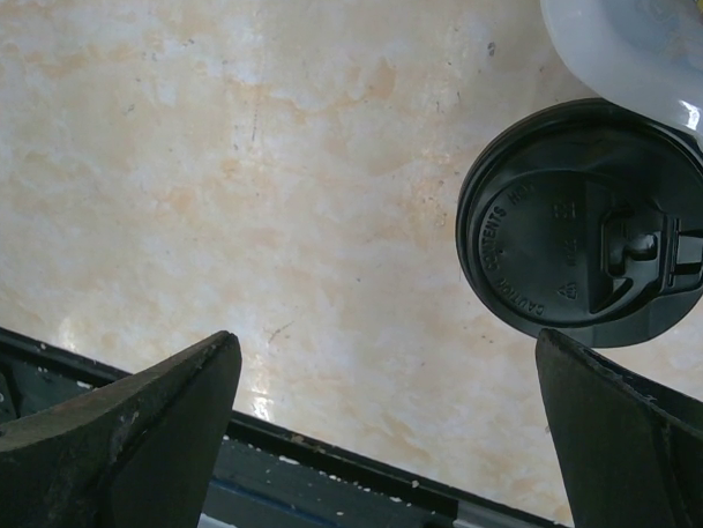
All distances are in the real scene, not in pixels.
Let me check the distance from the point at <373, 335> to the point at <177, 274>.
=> 5.9 in
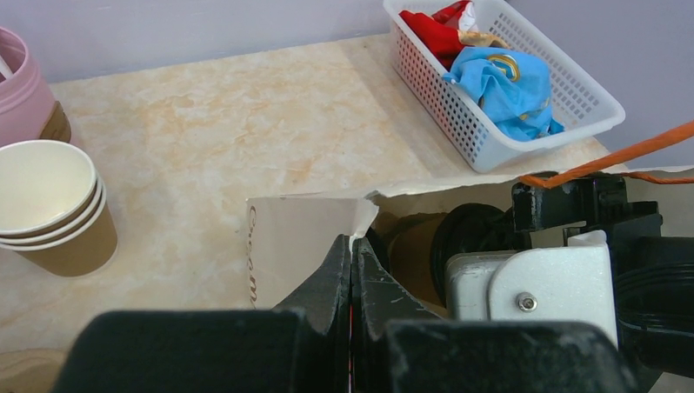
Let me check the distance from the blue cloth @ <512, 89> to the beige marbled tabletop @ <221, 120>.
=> 15.6 in
